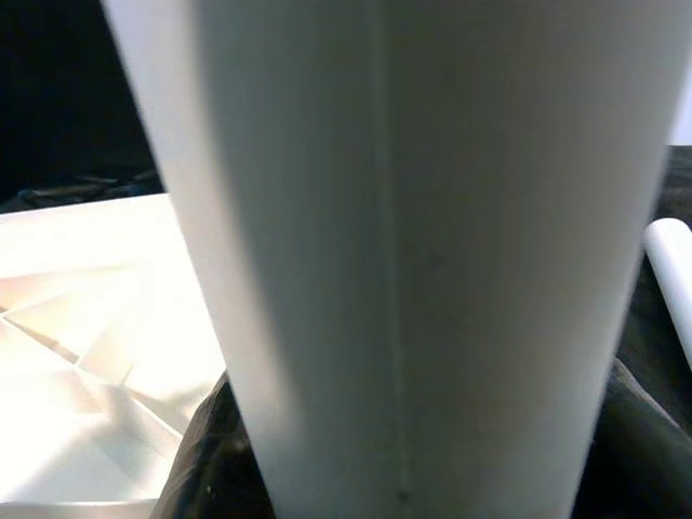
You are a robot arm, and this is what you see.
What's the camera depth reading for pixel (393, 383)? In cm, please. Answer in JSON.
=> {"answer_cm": 5.5}
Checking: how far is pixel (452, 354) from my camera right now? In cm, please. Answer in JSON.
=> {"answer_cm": 5.3}
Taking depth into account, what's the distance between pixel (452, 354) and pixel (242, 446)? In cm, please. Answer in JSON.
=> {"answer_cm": 3.3}
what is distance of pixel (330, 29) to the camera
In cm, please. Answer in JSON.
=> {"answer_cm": 4.0}
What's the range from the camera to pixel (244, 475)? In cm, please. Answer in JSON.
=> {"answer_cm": 6.1}
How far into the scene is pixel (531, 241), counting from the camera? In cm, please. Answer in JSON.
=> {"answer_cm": 4.9}
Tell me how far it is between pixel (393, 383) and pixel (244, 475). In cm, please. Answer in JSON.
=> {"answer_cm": 2.6}
